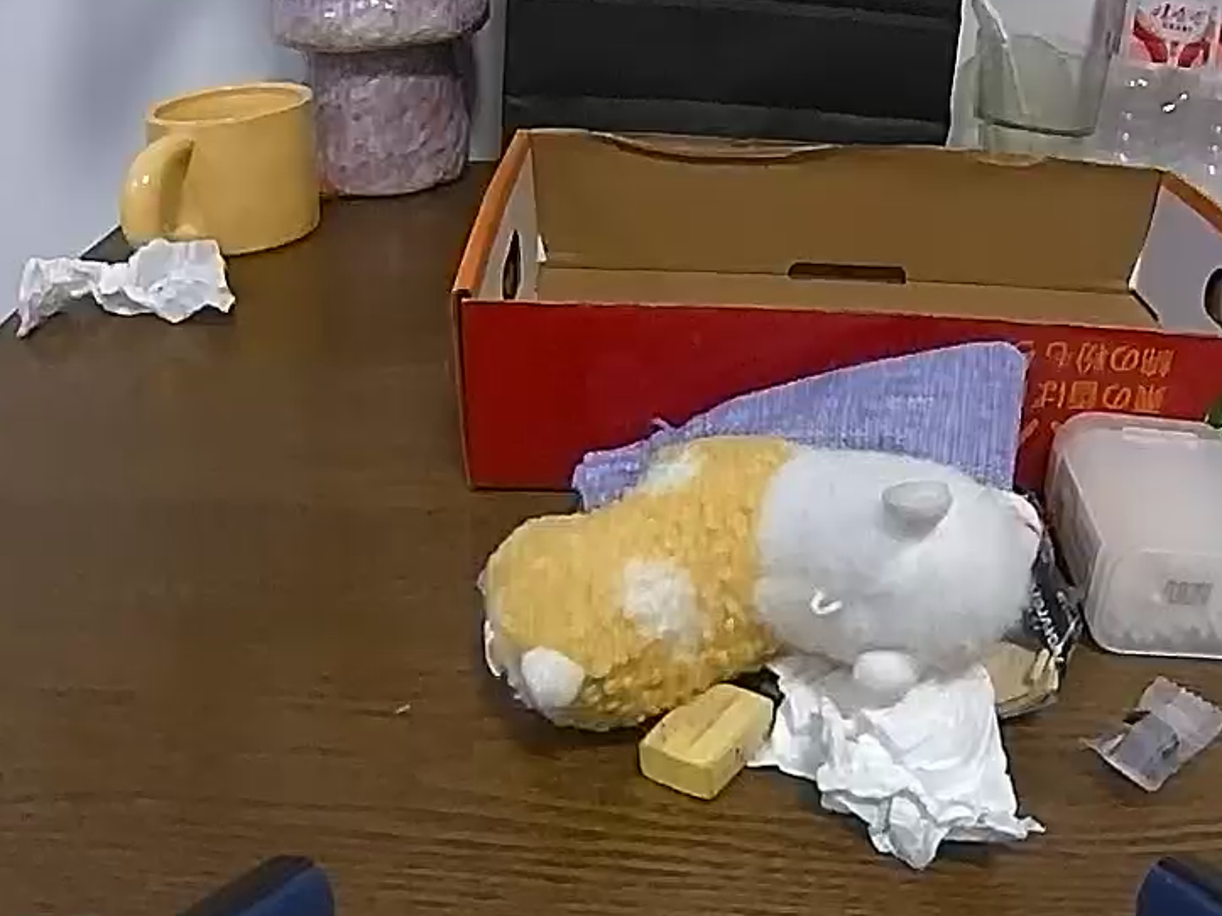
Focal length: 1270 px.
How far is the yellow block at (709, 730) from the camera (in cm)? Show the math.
Real size ≈ 3.2 cm
Edges: (665, 785), (743, 690)
Size in pixels = sqrt((743 - 665)^2 + (785 - 690)^2) = 123 px
Distance from the camera = focal length * real size / size in pixels = 1270 * 3.2 / 123 = 33.0 cm
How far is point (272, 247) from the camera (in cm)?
63.7
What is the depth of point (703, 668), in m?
0.317
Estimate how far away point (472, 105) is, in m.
0.781
